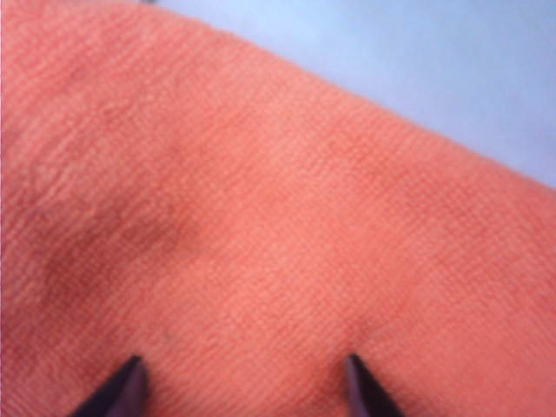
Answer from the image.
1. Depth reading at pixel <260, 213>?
approx. 10.5 cm
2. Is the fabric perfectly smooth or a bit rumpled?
It is a bit rumpled, with soft creases.
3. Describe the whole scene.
A blurry close-up shows orange-red textured fabric filling most of the view. A pale bluish surface is visible at the upper right. Two dark tips, probably the gripper's fingers, poke in at the bottom edge.
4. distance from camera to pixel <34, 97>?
approx. 9.5 cm
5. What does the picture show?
It shows a close, blurry view of orange-red fabric against a pale bluish background, with two dark gripper tips at the bottom.
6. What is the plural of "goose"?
The plural of "goose" is "geese".
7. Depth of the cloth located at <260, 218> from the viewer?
approx. 10.4 cm
